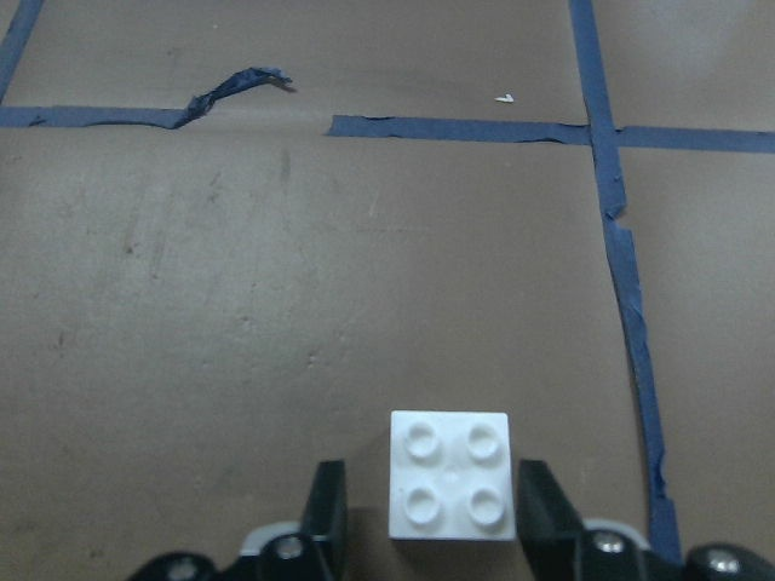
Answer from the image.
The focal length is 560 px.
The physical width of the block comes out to 3.1cm.
